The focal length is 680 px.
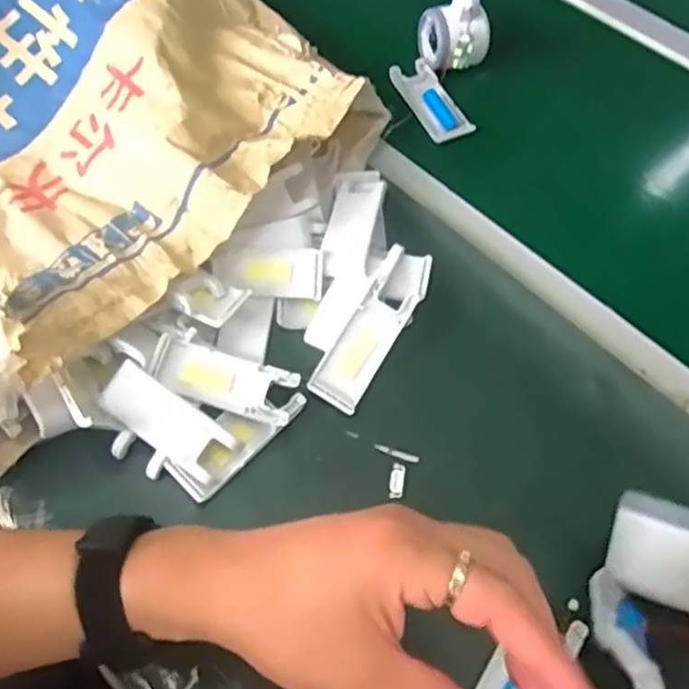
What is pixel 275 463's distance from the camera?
49.6 cm

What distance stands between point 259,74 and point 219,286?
0.195 metres

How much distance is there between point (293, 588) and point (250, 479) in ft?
0.766

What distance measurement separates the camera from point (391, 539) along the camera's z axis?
10.22 inches

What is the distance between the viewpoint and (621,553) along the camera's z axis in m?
0.417

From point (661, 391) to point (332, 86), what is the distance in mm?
348

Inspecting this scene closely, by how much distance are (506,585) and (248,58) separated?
489 millimetres

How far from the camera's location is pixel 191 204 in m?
0.512

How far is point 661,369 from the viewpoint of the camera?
0.541 m

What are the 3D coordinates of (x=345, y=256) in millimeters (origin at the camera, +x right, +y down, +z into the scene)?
(-2, -71, 535)

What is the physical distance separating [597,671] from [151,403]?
0.328 m

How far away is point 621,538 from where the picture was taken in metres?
0.422

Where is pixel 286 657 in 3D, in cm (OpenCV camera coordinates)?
(-2.4, 11.7, 26.2)

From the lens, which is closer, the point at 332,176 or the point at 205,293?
the point at 205,293

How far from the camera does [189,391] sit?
0.489m

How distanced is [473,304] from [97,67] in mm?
379

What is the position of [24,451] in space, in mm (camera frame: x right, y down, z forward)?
(-231, 76, 471)

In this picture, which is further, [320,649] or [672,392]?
[672,392]

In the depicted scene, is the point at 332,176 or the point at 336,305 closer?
the point at 336,305

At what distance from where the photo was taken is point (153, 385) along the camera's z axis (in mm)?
472

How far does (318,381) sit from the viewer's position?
50.3 cm

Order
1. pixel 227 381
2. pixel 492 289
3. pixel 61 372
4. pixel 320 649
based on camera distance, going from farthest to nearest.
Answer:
pixel 492 289 → pixel 227 381 → pixel 61 372 → pixel 320 649

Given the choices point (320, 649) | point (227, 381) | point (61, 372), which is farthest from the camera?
point (227, 381)
